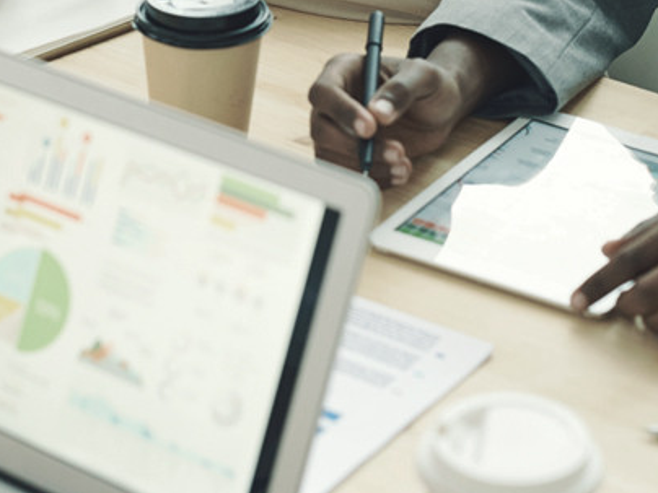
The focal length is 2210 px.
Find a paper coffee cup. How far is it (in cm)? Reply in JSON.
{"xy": [202, 43], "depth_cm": 136.8}
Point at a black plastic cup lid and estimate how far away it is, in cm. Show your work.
Position in the image: (202, 10)
Endpoints: (137, 10), (271, 13)
Size in the image = √((271 − 137)² + (13 − 10)²) = 134 px
Actual size ≈ 8.3 cm
Depth = focal length × actual size ÷ size in the image = 2210 × 8.3 ÷ 134 = 136.9 cm
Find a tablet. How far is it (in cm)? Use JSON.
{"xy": [525, 166], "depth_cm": 144.8}
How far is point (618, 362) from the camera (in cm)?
126.4
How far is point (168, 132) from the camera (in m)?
1.085
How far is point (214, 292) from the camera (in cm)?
107.2
